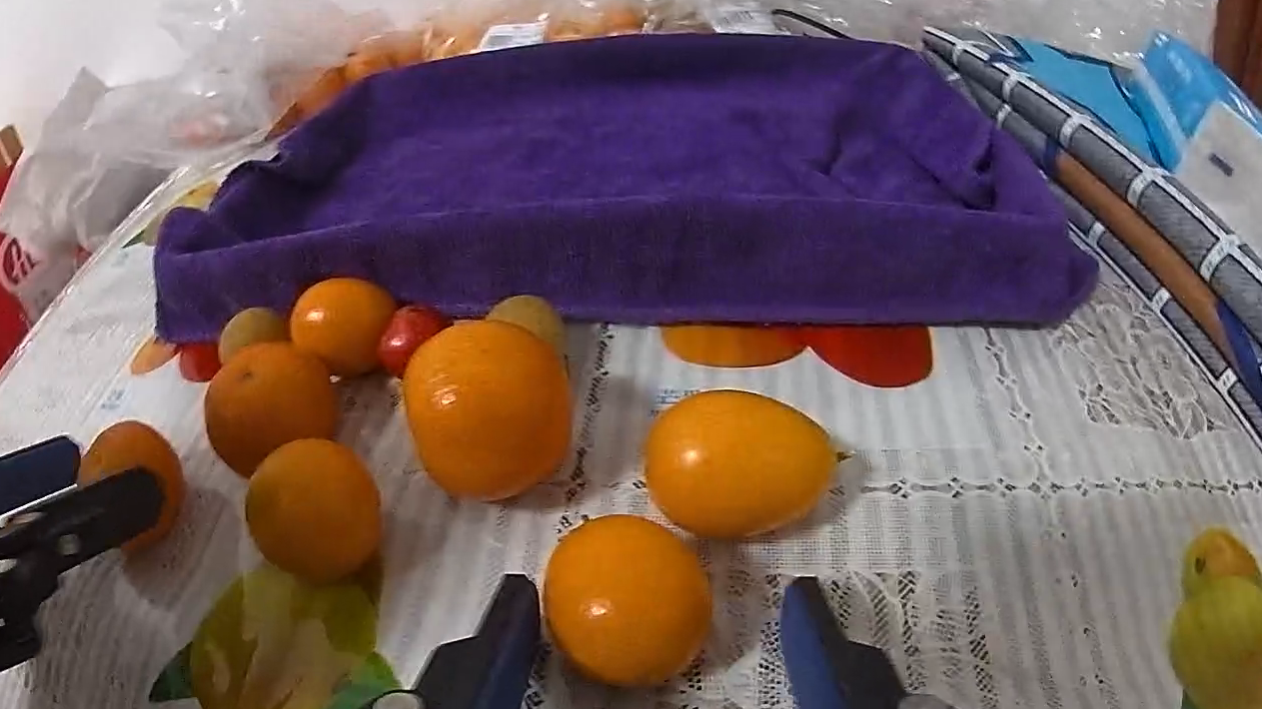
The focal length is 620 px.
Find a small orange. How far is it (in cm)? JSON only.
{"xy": [627, 600], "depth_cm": 10.3}
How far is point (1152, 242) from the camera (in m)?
0.170
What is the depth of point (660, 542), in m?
0.111
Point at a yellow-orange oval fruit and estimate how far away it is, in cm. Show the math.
Pixel: (739, 462)
Opposite edges: (652, 425), (816, 507)
Apparent span = sqrt((816 - 652)^2 + (507 - 425)^2) = 183 px
Actual span ≈ 3.9 cm
Distance from the camera = focal length * actual span / apparent span = 620 * 3.9 / 183 = 13.2 cm
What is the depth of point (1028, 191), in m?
0.177
